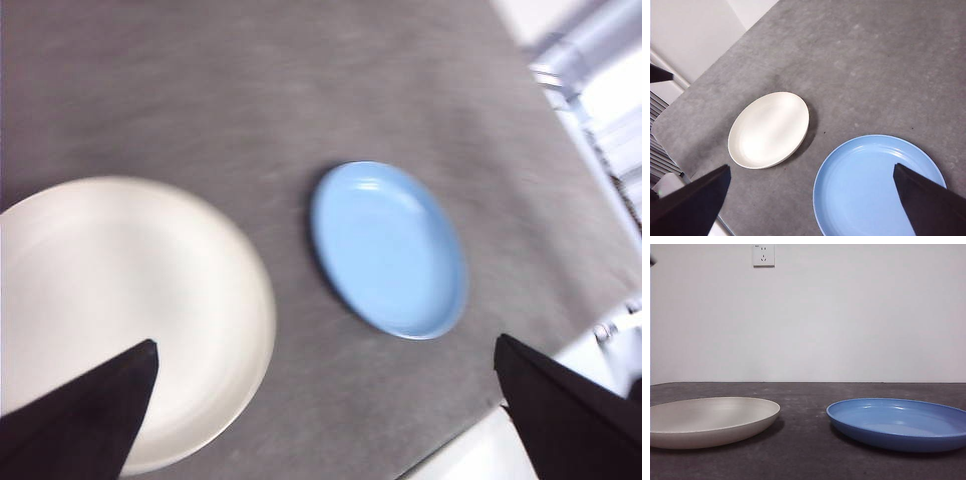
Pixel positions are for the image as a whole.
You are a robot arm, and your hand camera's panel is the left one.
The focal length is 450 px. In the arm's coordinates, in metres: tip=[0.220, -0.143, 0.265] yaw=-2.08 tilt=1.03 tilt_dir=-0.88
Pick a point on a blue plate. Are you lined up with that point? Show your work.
Blue plate: at (389, 248)
Where the gripper would land if lowered straight down: (142, 455)
Gap right in the image ~ 0.214 m
Gap up in the image ~ 0.220 m
Image right, in the arm's axes = (cos(yaw), sin(yaw)) = (cos(-2.08), sin(-2.08)) = (-0.487, -0.873)
Image up, in the arm's axes = (-sin(yaw), cos(yaw)) = (0.873, -0.487)
Move = gap right * image right + gap up * image up = 0.214 * (-0.487, -0.873) + 0.220 * (0.873, -0.487) = (0.088, -0.294) m
Target = tip + move = (0.220, -0.143) + (0.088, -0.294) = (0.308, -0.437) m
Distance to move = sqrt(0.088**2 + (-0.294)**2) = 0.307 m
Lined up (within 0.02 m)? 0.307 >= 0.02, so no
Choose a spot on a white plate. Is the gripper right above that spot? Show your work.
White plate: at (120, 311)
Where the gripper would land if lowered straight down: (142, 455)
Gap right in the image ~ -0.035 m
Gap up in the image ~ 0.093 m
Image right, in the arm's axes = (cos(yaw), sin(yaw)) = (cos(-2.08), sin(-2.08)) = (-0.487, -0.873)
Image up, in the arm's axes = (-sin(yaw), cos(yaw)) = (0.873, -0.487)
Move = gap right * image right + gap up * image up = -0.035 * (-0.487, -0.873) + 0.093 * (0.873, -0.487) = (0.098, -0.015) m
Target = tip + move = (0.220, -0.143) + (0.098, -0.015) = (0.318, -0.158) m
Distance to move = sqrt(0.098**2 + (-0.015)**2) = 0.099 m
Lined up (within 0.02 m)? 0.099 >= 0.02, so no
